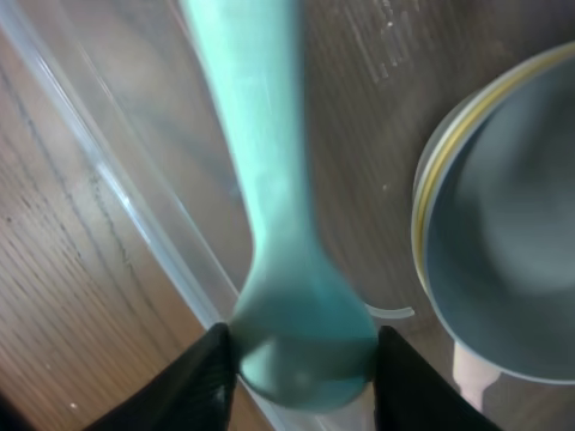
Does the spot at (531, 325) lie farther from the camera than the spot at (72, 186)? no
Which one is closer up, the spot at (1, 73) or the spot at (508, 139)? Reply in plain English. It's the spot at (508, 139).
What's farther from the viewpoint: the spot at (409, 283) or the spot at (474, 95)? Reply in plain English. It's the spot at (409, 283).
